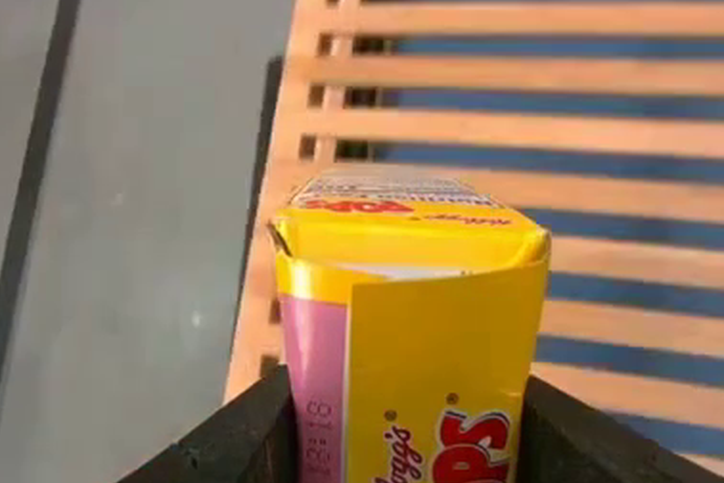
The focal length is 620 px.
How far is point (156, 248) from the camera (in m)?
1.463
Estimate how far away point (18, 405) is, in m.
1.501
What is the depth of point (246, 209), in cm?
141.6
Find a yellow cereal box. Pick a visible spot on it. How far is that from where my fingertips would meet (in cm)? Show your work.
Where the fingertips would meet: pixel (400, 393), depth ≈ 11.0 cm
Yellow cereal box: pixel (410, 259), depth ≈ 9.1 cm
Forward = object depth - fingertip depth = 9.1 - 11.0 = -1.9 cm
Right of the fingertips ≈ 0.0 cm
Down from the fingertips ≈ -2.3 cm
Total distance = √(forward² + right² + down²) = √((-1.9)² + 0.0² + (-2.3)²) = 3.0 cm
